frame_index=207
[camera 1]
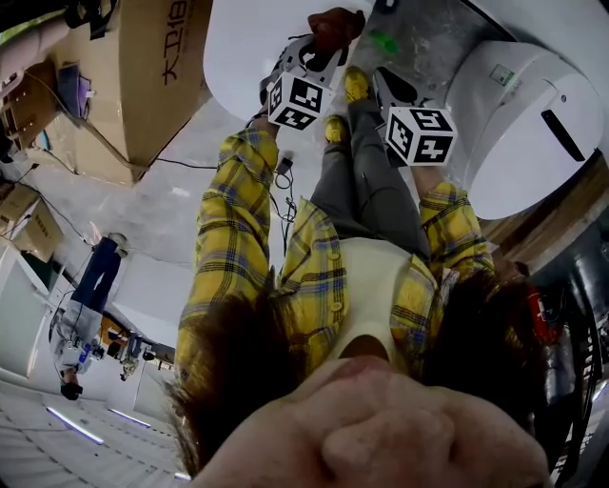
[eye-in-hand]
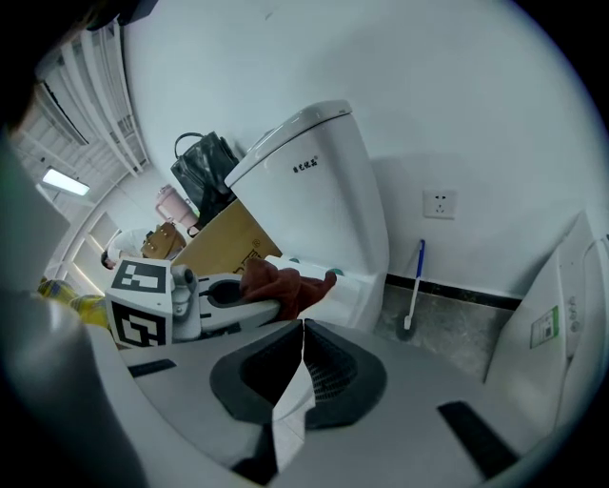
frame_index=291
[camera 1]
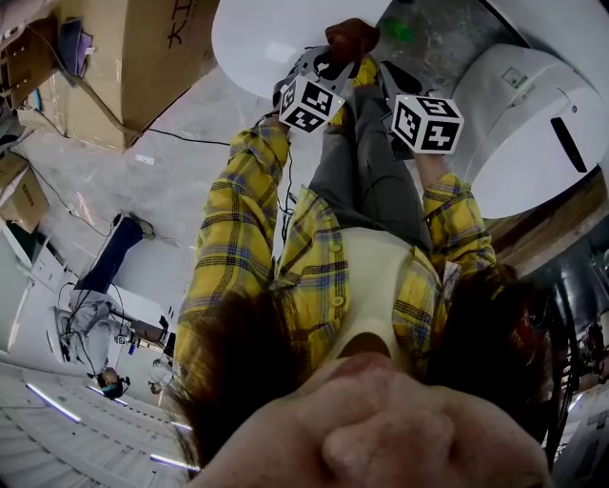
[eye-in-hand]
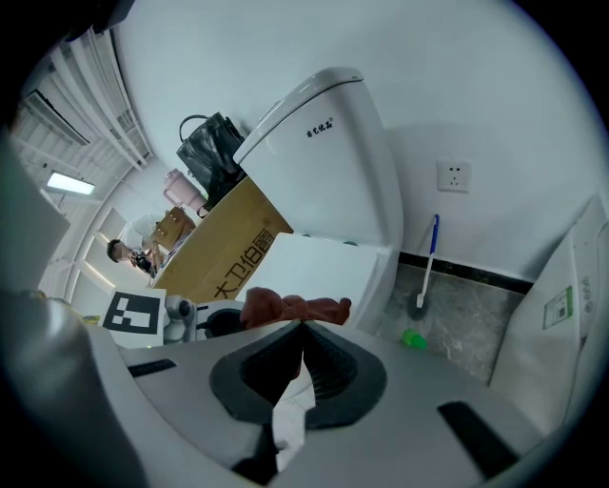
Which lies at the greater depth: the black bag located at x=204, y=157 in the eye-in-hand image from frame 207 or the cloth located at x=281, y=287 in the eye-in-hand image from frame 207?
The black bag.
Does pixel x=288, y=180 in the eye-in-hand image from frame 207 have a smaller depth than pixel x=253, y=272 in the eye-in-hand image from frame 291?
Yes.
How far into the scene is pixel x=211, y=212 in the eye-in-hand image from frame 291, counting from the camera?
Approx. 427 millimeters.
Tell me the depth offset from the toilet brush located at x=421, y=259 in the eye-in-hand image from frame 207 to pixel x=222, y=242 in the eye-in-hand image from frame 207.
Approx. 95 millimeters.
